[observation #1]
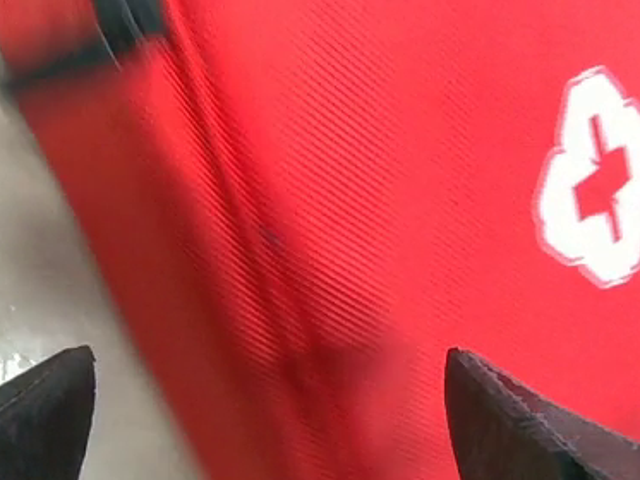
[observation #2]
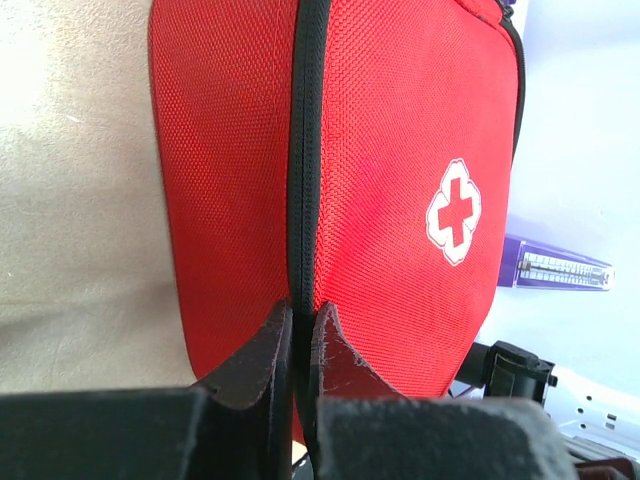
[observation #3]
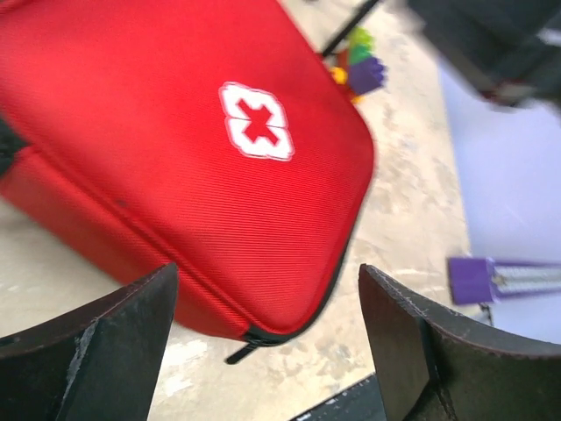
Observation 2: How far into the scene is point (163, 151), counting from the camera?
16.3 cm
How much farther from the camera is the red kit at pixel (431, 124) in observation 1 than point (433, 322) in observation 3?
8.0 cm
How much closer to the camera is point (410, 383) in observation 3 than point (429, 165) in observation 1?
7.3 cm
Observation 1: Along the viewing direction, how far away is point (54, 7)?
14.5 cm
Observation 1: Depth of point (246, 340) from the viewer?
15.3 cm
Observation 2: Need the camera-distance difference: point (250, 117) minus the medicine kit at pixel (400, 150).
-2.6 cm
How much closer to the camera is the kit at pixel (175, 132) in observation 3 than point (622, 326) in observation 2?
50.9 cm
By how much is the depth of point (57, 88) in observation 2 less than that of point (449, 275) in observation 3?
52.5 cm
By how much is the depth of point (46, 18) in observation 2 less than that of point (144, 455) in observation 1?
10.1 cm
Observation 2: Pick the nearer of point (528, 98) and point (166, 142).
Point (166, 142)
